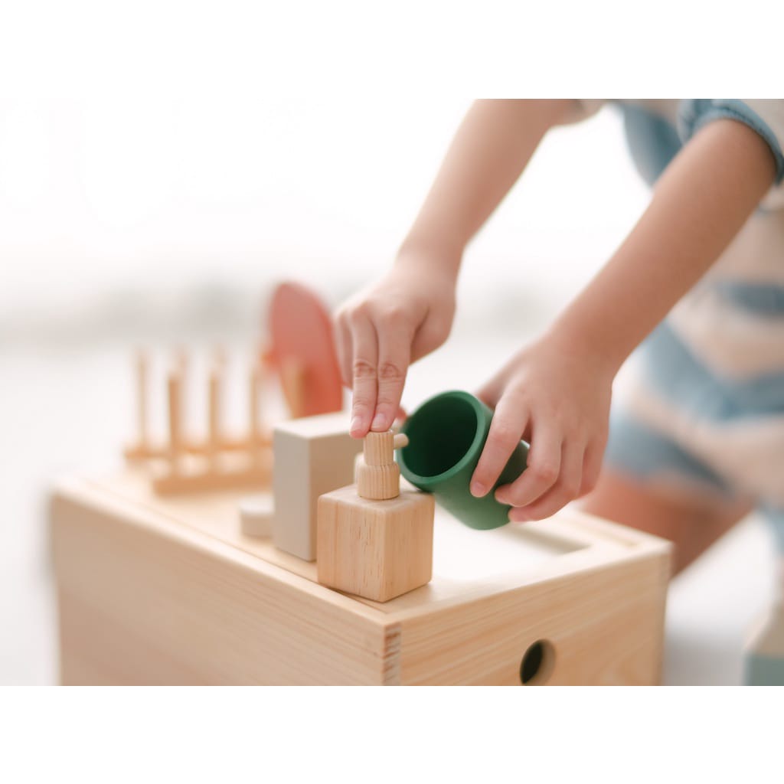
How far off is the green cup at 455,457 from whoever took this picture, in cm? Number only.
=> 73.1
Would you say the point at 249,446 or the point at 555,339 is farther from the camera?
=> point at 249,446
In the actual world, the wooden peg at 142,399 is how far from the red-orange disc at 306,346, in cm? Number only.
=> 14.4
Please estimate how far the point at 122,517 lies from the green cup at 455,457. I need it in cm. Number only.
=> 21.8
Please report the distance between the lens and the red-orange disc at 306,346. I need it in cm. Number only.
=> 88.5
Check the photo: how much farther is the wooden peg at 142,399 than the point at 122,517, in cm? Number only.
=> 13.7
